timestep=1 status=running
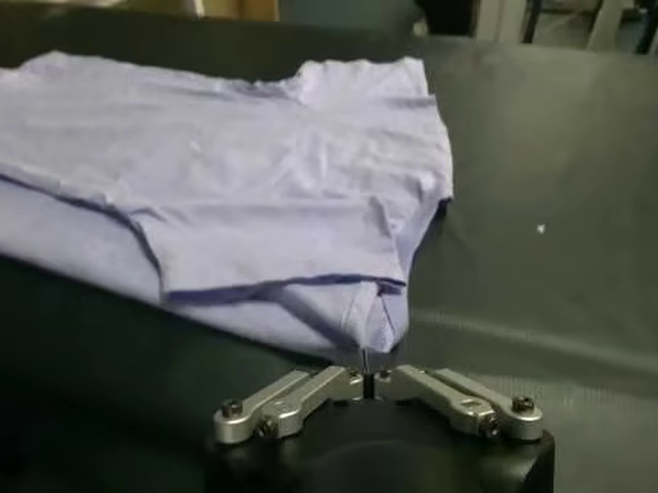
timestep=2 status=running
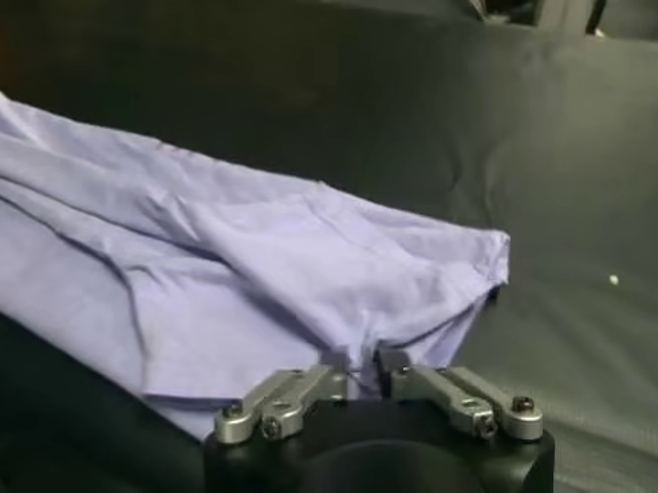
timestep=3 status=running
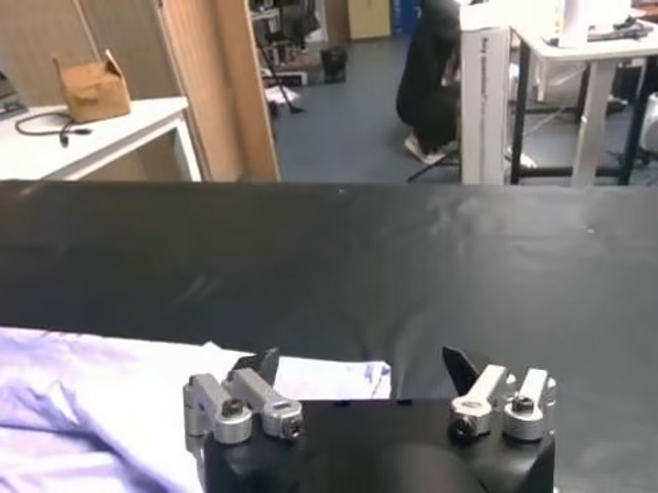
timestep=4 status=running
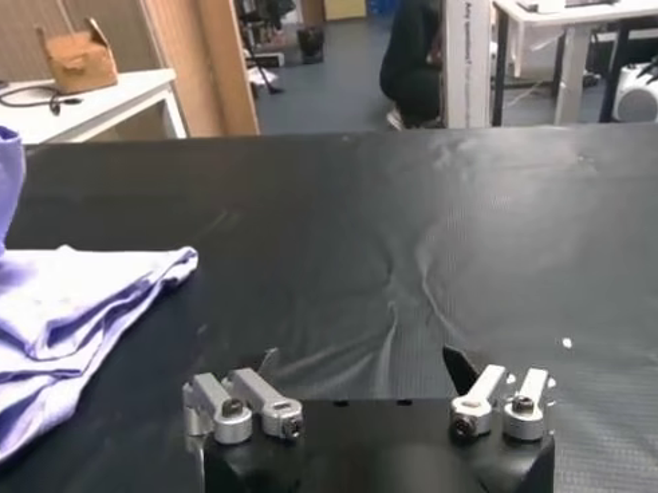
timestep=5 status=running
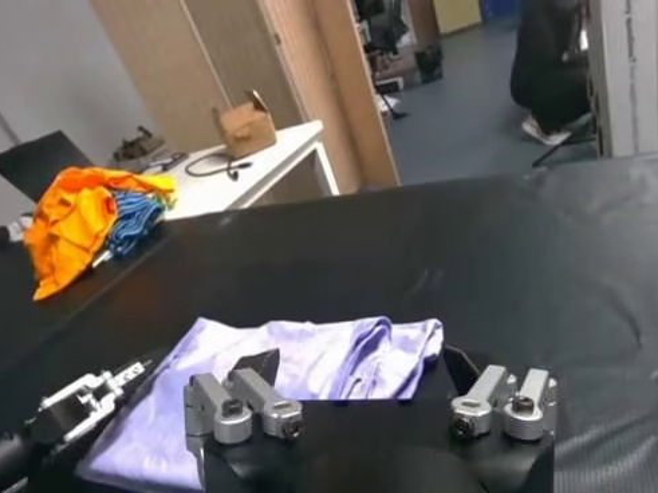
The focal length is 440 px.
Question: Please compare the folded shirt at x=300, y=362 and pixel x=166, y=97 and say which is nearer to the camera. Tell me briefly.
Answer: The folded shirt at x=300, y=362 is closest.

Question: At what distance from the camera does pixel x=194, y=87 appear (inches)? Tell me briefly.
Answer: 95.5 in from the camera.

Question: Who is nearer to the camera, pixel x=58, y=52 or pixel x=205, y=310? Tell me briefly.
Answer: Pixel x=205, y=310 is nearer.

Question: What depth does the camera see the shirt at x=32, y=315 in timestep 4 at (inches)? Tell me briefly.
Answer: About 12.1 in from the camera.

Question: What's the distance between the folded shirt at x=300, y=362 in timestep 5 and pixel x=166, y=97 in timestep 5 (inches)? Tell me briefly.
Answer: Roughly 97.5 in in a straight line.

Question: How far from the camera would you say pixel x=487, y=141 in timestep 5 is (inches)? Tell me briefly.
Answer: That's 115.4 in.

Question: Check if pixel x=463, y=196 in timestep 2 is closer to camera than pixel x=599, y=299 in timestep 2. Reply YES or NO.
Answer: NO

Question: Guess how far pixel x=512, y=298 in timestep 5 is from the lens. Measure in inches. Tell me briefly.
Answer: Maybe 15.8 in.

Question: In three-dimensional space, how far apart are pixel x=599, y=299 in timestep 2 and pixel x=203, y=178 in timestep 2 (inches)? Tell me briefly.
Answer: Around 11.7 in, point to point.

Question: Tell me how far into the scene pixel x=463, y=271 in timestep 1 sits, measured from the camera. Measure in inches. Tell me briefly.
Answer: Close to 11.4 in.

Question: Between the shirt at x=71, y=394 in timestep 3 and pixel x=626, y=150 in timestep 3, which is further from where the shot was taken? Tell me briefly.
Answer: My answer is pixel x=626, y=150 in timestep 3.

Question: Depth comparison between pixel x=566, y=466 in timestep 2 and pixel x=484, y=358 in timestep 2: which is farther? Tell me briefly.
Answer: Pixel x=484, y=358 in timestep 2, by depth.

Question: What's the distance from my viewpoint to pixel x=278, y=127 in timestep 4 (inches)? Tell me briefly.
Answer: Roughly 130.4 in.

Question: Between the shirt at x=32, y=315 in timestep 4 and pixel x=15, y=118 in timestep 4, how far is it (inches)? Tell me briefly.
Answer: ~37.5 in

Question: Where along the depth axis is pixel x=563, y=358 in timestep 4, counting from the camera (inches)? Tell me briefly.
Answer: Roughly 10.3 in from the viewpoint.

